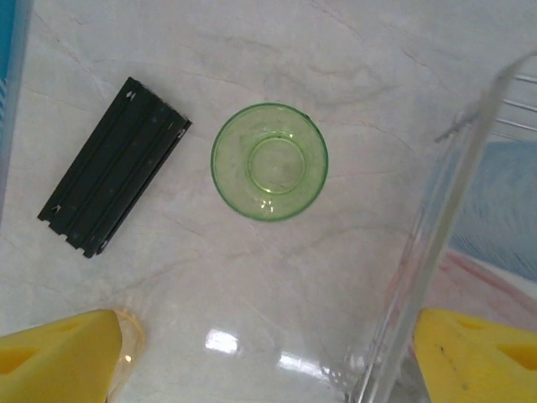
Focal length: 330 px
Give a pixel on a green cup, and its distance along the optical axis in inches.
<268, 162>, 11.1 inches
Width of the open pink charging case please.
No open pink charging case in view, so I can't say.
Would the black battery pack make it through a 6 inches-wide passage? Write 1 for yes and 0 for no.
1
